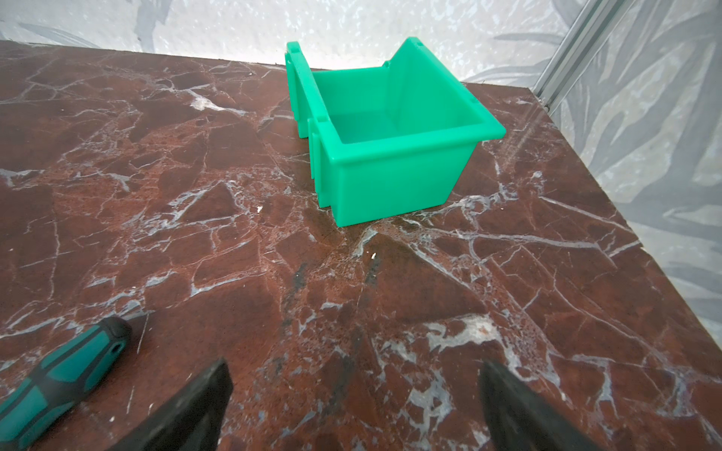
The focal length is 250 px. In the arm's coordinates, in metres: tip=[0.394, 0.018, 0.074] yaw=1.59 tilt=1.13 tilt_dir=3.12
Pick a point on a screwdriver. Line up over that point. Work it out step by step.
Screwdriver: at (69, 373)
Where the gripper would land: (342, 394)
Offset right in the picture ~ -0.133 m
Offset up in the picture ~ 0.006 m
Picture right, in the arm's axes = (cos(yaw), sin(yaw)) = (cos(1.59), sin(1.59)) = (-0.019, 1.000)
Picture up, in the arm's axes = (-sin(yaw), cos(yaw)) = (-1.000, -0.019)
Move = offset right * picture right + offset up * picture up = -0.133 * (-0.019, 1.000) + 0.006 * (-1.000, -0.019) = (-0.003, -0.133) m
Target = tip + move = (0.394, 0.018) + (-0.003, -0.133) = (0.391, -0.115) m
Distance to move = sqrt((-0.003)**2 + (-0.133)**2) = 0.133 m
Lined up already (within 0.02 m)? 0.133 >= 0.02, so no
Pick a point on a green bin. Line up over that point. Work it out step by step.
Green bin: at (395, 124)
Where the gripper would land: (342, 394)
Offset right in the picture ~ 0.058 m
Offset up in the picture ~ 0.248 m
Picture right, in the arm's axes = (cos(yaw), sin(yaw)) = (cos(1.59), sin(1.59)) = (-0.019, 1.000)
Picture up, in the arm's axes = (-sin(yaw), cos(yaw)) = (-1.000, -0.019)
Move = offset right * picture right + offset up * picture up = 0.058 * (-0.019, 1.000) + 0.248 * (-1.000, -0.019) = (-0.249, 0.053) m
Target = tip + move = (0.394, 0.018) + (-0.249, 0.053) = (0.145, 0.071) m
Distance to move = sqrt((-0.249)**2 + 0.053**2) = 0.255 m
Lined up already (within 0.02 m)? 0.255 >= 0.02, so no
